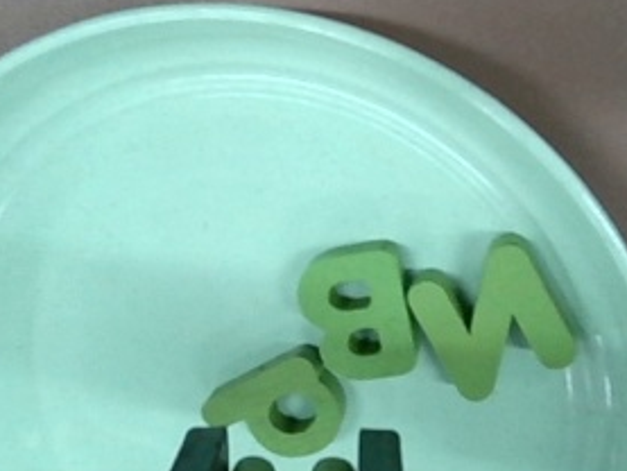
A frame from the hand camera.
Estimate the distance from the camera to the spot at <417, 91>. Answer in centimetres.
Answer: 18.0 cm.
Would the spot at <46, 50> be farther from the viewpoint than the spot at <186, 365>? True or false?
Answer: False.
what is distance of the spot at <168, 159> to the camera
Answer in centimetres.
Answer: 20.7 cm.
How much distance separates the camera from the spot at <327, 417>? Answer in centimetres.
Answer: 21.5 cm.
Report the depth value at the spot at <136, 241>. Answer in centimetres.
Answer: 21.7 cm.
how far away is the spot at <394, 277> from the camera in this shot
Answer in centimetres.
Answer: 20.0 cm.
